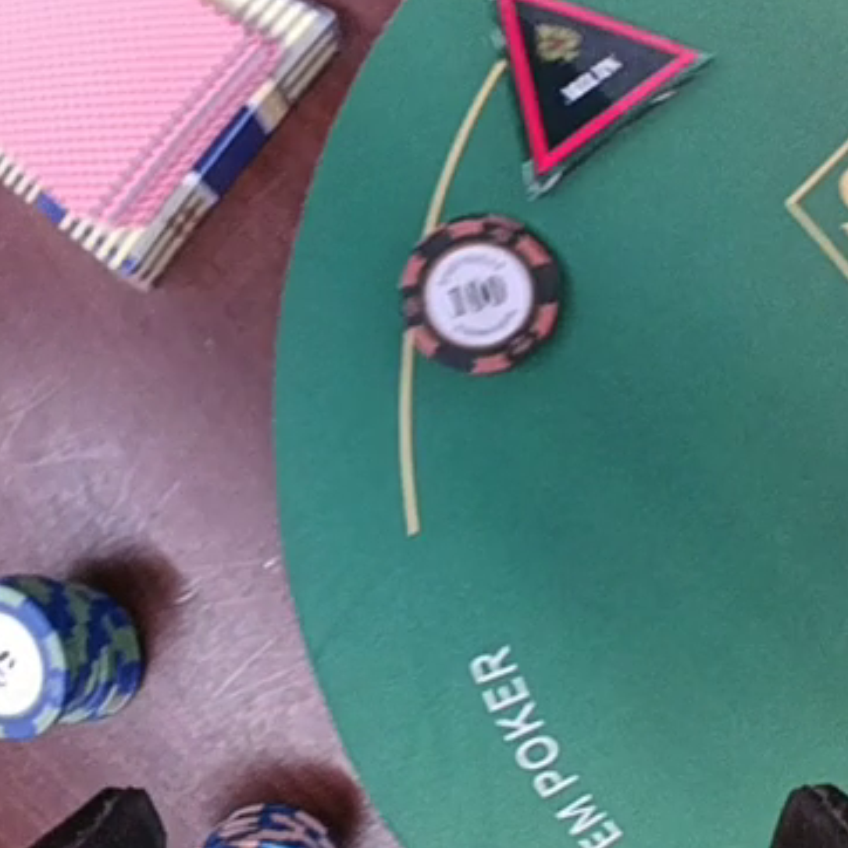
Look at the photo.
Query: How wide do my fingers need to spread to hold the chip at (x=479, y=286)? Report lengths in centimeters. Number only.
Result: 4.1
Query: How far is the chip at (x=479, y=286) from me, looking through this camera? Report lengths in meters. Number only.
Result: 0.201
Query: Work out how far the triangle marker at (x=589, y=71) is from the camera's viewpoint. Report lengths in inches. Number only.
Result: 8.0
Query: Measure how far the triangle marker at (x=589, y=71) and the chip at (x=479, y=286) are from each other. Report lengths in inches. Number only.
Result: 2.7
